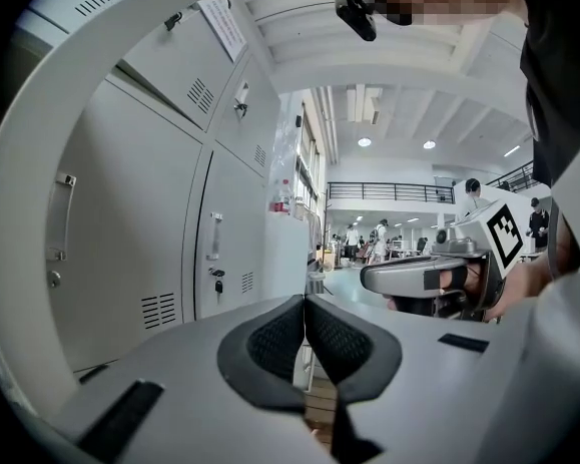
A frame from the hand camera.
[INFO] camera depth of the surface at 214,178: 0.34 meters
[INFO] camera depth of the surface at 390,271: 0.13 meters
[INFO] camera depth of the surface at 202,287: 0.31 meters
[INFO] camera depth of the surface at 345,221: 5.64 meters
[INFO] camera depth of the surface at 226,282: 0.39 meters
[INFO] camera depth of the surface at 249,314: 0.08 meters
